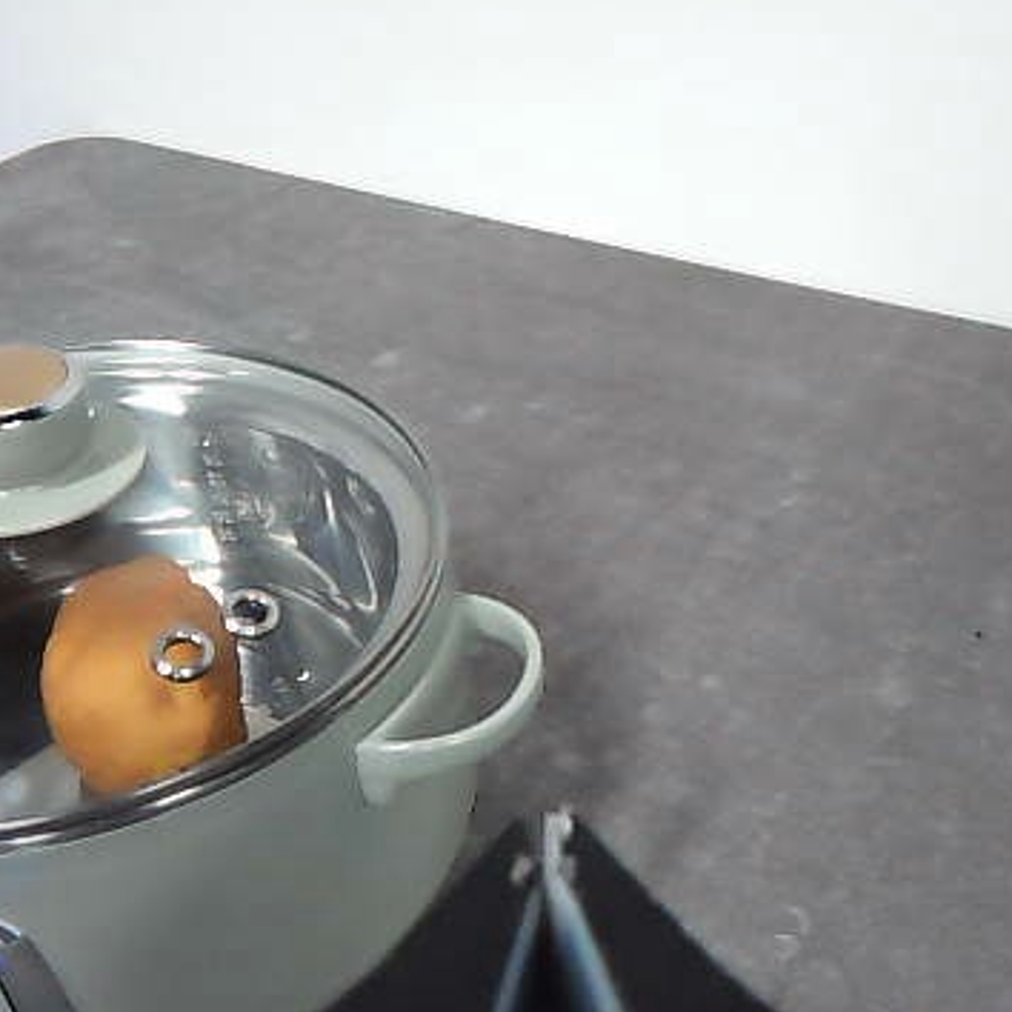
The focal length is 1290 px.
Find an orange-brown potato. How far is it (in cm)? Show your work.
Pixel: (144, 676)
Opposite edges: (44, 709), (230, 635)
Size in the image = sqrt((230 - 44)^2 + (709 - 635)^2) = 200 px
Actual size: about 6.1 cm
Depth = focal length * actual size / size in the image = 1290 * 6.1 / 200 = 39.3 cm
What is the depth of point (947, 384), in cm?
72.7
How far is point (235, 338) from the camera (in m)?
0.779
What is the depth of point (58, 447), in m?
0.360
